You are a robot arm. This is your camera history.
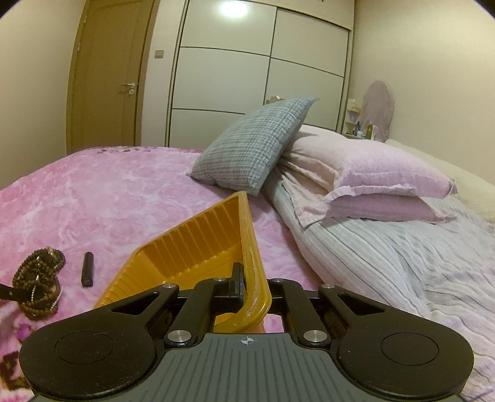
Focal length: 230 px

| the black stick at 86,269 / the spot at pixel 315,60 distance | 99.4 inches. |
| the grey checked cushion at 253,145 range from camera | 24.2 inches. |
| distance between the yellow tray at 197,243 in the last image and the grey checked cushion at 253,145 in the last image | 15.3 inches. |
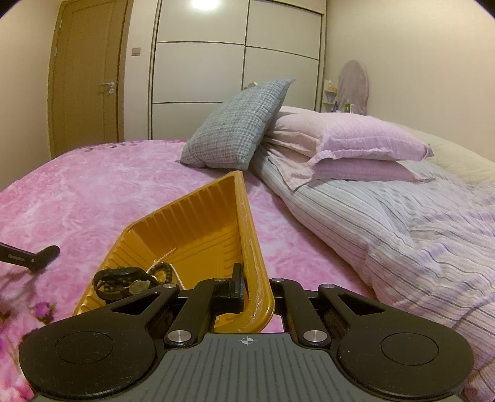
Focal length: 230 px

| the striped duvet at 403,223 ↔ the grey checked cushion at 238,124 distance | 20.4 inches. |
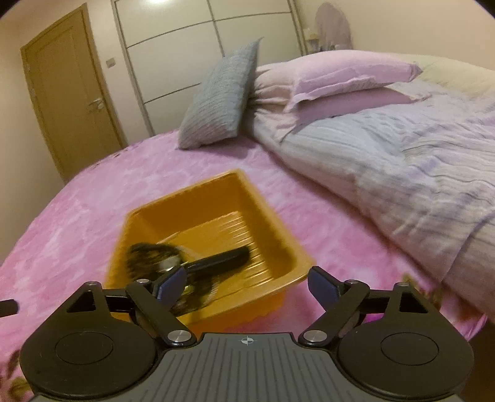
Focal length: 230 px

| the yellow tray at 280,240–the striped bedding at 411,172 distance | 6.2 inches. |
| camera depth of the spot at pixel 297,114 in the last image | 17.5 inches. |
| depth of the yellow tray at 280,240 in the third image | 8.0 inches. |
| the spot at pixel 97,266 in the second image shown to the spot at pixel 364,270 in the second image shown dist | 15.7 inches. |
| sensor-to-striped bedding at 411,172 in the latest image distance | 7.6 inches. |
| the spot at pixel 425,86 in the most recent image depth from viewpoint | 24.2 inches. |
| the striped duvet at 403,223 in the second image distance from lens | 12.3 inches. |
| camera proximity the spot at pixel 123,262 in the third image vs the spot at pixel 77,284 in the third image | The spot at pixel 123,262 in the third image. |
